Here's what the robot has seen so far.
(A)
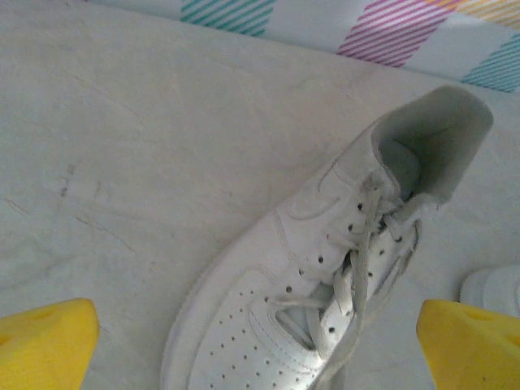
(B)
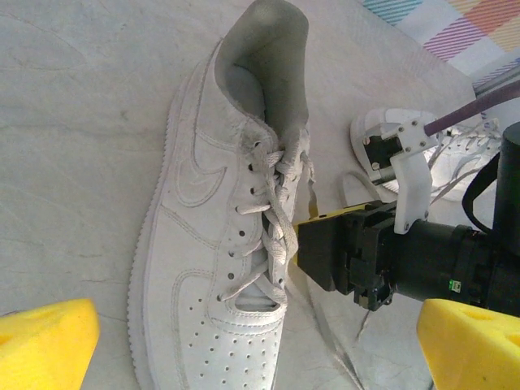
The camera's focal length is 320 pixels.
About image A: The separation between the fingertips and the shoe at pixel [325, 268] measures 0.097 m.
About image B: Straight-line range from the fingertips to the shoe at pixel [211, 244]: 0.101 m.
